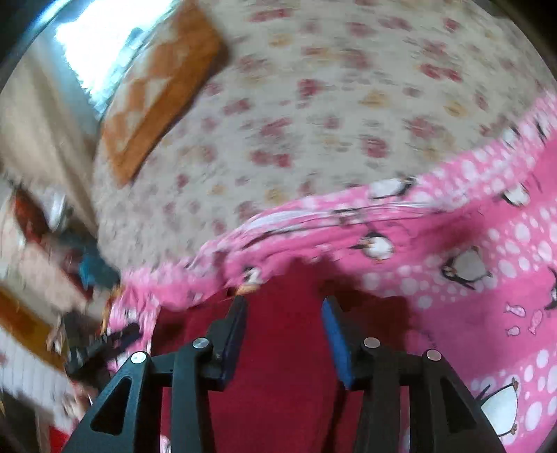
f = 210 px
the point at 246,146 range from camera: 10.6 inches
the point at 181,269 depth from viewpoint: 15.0 inches
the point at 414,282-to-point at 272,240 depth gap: 3.8 inches
